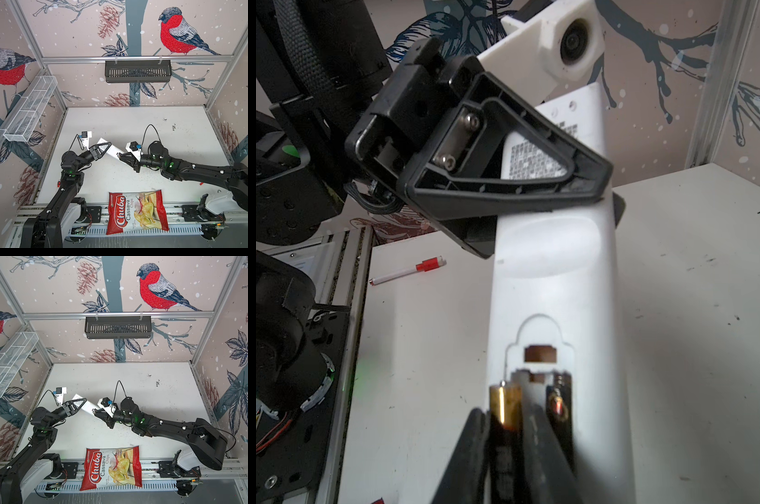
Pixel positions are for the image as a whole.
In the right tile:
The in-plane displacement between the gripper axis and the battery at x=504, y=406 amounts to 0.0 centimetres to the left and 0.9 centimetres up.
